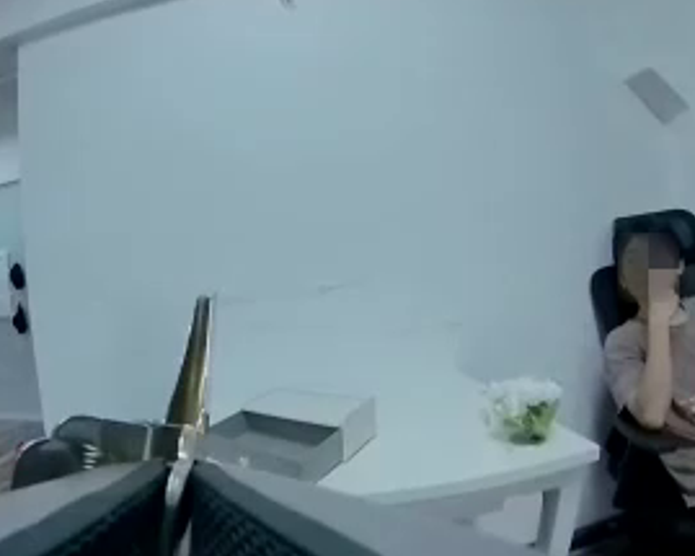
* **pixel of the grey box:** x=295, y=435
* **depth at the spot at x=288, y=213 (centimetres):** 119
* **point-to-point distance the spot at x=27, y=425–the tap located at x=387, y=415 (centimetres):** tap not found
